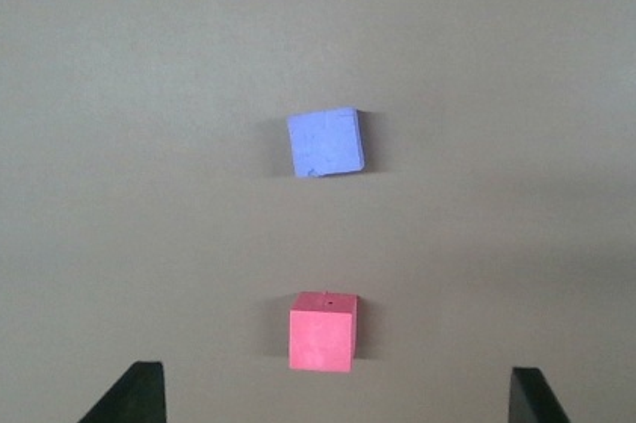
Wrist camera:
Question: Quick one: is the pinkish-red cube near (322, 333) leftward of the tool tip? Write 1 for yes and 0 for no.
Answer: 1

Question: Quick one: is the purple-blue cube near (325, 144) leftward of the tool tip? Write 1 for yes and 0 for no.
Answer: 1

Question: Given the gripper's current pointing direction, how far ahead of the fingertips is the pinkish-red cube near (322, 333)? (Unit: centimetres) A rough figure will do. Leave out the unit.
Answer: 39

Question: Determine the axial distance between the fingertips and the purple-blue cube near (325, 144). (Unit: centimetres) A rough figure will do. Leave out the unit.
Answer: 38

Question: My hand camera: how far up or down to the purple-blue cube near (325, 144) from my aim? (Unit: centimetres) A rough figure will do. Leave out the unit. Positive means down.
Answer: -6

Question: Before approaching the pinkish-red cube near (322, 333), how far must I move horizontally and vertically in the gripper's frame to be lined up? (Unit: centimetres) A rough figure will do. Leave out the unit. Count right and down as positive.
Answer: (-4, 12)

